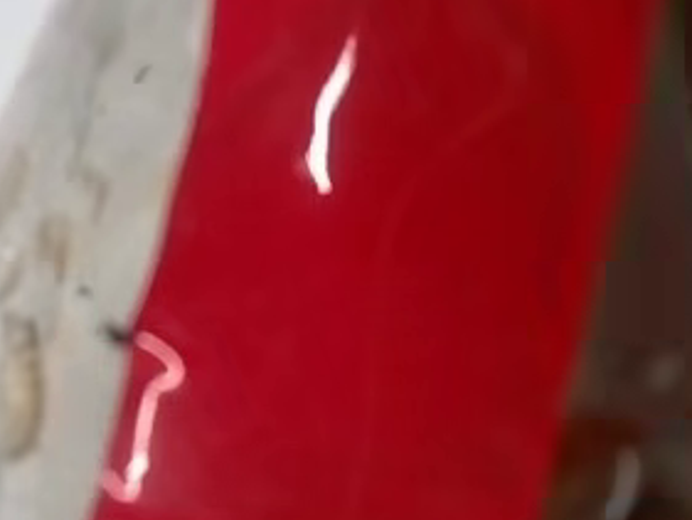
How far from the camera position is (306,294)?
0.07 metres

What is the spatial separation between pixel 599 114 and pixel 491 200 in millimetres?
22

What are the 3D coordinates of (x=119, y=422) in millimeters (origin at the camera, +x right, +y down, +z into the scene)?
(-16, 12, 68)

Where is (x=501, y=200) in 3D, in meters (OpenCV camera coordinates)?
(0.012, -0.005, 0.077)

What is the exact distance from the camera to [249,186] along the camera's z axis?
0.07 metres

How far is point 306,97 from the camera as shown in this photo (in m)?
0.07

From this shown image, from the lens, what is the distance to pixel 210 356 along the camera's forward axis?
0.07 m

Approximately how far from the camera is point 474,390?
0.07 m

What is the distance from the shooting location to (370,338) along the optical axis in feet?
0.23

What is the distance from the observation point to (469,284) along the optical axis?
0.07 metres

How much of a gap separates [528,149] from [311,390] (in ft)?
0.09

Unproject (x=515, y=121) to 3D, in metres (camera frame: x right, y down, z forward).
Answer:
(0.014, -0.011, 0.079)

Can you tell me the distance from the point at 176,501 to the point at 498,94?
0.131 ft

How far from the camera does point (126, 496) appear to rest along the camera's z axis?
2.58 inches

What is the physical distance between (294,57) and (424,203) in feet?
0.05

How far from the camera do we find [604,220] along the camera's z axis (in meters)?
0.10
